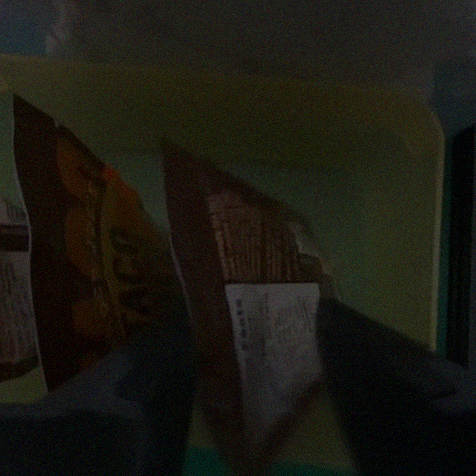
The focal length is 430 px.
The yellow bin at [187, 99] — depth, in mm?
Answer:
181 mm, roughly.
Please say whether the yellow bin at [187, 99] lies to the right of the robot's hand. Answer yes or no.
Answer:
no
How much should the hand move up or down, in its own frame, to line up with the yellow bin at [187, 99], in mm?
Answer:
I'd say 49 mm up.
